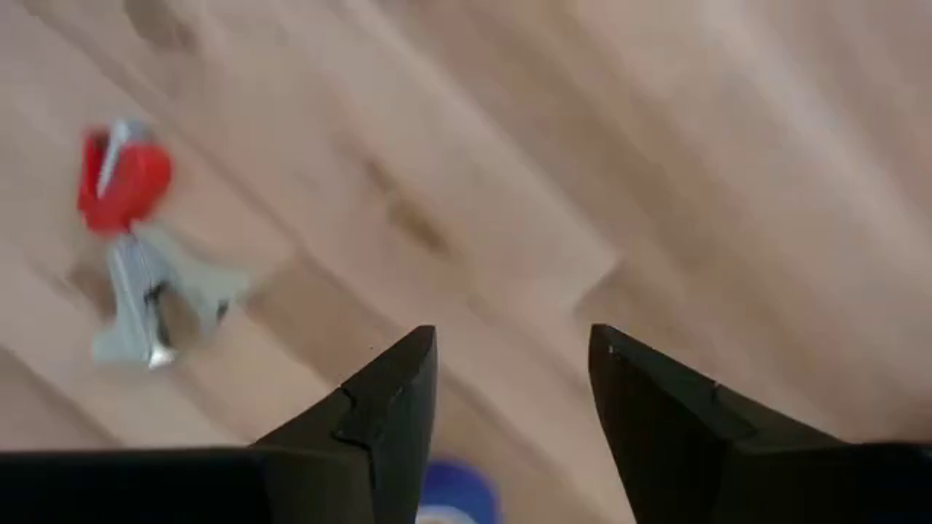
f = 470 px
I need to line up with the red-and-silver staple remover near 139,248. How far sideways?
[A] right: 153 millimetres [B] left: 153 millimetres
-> [B] left: 153 millimetres
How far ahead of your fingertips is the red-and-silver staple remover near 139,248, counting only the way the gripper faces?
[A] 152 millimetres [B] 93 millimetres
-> [B] 93 millimetres
